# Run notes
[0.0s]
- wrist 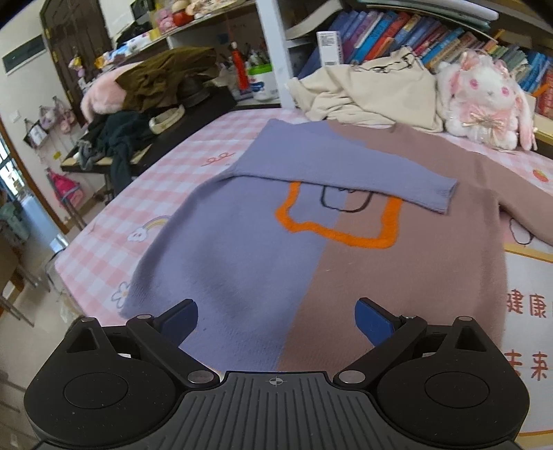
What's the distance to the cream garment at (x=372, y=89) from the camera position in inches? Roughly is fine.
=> approx. 17 inches
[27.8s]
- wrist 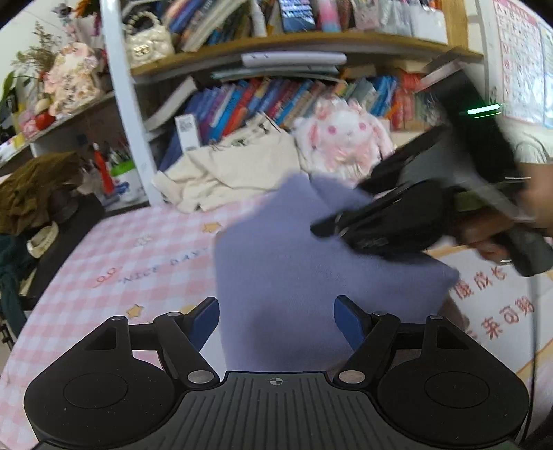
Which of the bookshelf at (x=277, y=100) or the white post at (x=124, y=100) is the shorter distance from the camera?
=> the white post
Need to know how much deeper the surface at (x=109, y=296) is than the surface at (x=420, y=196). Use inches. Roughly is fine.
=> approx. 7 inches
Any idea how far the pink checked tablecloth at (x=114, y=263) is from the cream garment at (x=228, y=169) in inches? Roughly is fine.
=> approx. 12 inches
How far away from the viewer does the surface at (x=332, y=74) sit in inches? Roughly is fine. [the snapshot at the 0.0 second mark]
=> approx. 18 inches
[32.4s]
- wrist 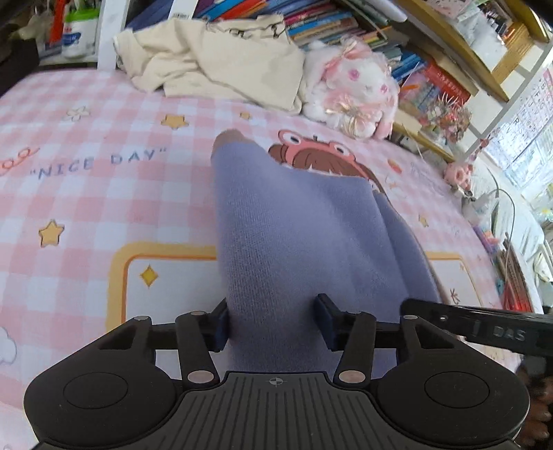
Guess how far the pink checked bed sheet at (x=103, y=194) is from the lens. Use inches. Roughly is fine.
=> approx. 7 inches
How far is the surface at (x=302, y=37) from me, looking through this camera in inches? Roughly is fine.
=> approx. 16 inches
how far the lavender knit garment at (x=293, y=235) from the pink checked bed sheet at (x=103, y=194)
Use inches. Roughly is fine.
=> approx. 7 inches
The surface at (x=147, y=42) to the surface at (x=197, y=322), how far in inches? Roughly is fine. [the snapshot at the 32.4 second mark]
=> approx. 16 inches
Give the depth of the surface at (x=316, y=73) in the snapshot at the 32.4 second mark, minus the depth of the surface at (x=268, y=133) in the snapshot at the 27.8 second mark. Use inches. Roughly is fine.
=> -7 inches
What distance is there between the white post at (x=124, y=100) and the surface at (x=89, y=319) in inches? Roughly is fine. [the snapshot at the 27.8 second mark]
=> approx. 17 inches
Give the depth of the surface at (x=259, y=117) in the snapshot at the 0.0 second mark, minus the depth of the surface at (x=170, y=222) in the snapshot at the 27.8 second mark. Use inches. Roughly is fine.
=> 3 inches
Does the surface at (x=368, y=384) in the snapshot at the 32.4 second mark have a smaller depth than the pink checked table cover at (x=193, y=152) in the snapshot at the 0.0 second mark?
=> yes
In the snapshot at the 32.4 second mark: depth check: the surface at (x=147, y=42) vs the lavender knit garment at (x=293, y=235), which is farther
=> the surface at (x=147, y=42)
